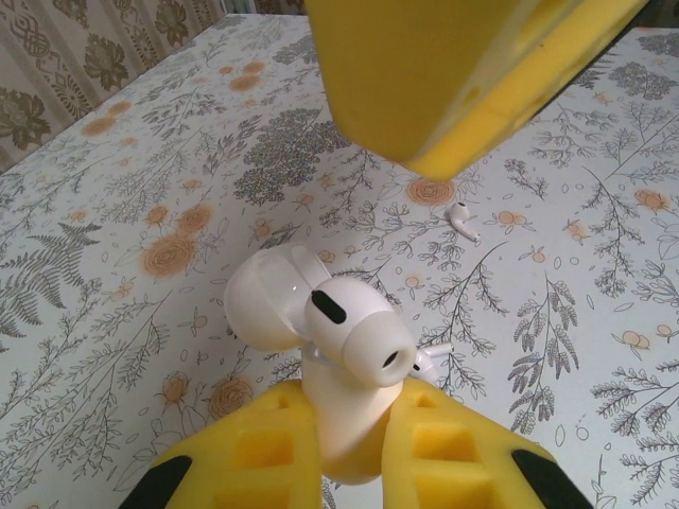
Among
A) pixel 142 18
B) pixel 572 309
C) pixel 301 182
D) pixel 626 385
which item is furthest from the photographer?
pixel 142 18

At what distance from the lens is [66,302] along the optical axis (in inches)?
12.33

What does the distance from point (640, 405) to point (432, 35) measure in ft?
0.810

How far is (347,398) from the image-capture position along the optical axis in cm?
7.6

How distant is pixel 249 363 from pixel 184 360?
45 millimetres

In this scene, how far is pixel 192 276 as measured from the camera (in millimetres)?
314

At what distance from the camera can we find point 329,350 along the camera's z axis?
7.3 centimetres

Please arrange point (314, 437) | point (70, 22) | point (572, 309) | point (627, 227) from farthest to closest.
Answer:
point (70, 22)
point (627, 227)
point (572, 309)
point (314, 437)

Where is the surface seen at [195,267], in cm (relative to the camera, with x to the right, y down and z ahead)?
(-11.4, 1.0, 32.0)

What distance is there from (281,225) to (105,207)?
7.07 inches

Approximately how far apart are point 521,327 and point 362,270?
111 mm

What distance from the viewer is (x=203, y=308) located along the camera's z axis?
29.4cm

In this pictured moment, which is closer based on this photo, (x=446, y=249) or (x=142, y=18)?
(x=446, y=249)

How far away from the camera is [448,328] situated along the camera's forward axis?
25.9 centimetres

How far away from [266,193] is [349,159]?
0.273 feet

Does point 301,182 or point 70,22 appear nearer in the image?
point 301,182

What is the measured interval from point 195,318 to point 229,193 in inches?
5.20

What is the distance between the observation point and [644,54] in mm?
441

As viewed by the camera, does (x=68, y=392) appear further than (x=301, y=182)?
No

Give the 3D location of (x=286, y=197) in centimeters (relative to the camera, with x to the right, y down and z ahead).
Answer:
(-4.9, -5.0, 36.1)

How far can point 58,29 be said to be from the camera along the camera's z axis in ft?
1.645

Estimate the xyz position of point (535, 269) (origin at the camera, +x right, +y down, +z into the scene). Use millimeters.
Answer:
(130, 10, 279)

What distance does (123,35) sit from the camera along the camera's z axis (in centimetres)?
57.6
